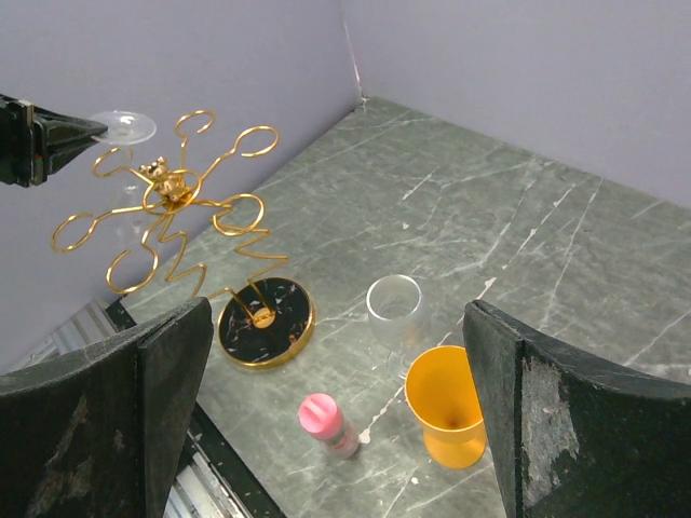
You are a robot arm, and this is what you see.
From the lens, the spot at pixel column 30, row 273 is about 27.0 inches away.
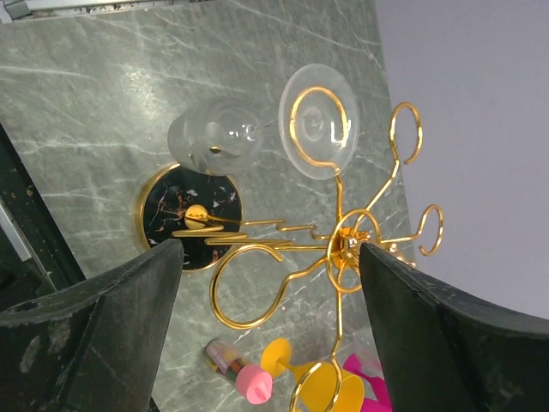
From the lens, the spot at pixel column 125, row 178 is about 16.8 inches away.
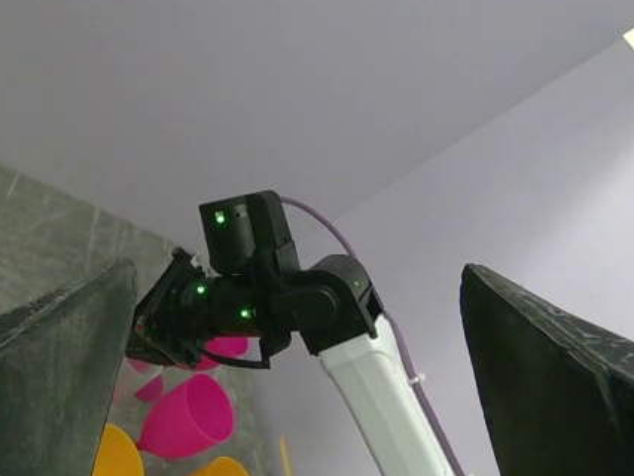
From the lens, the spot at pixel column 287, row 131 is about 37.3 inches away.
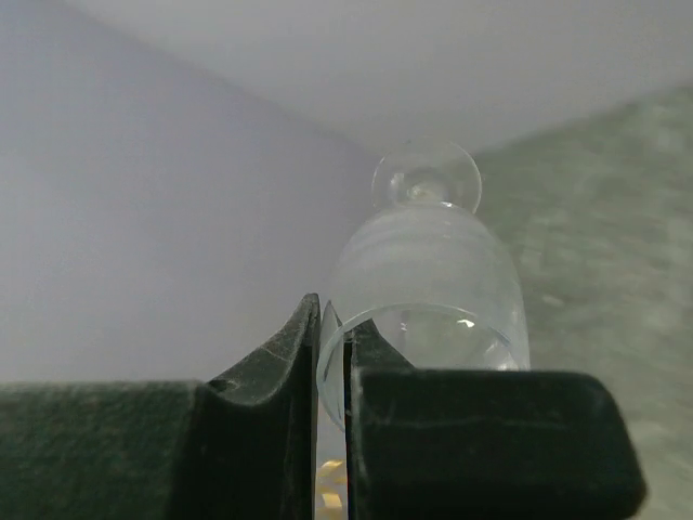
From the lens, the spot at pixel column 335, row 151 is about 32.5 inches away.
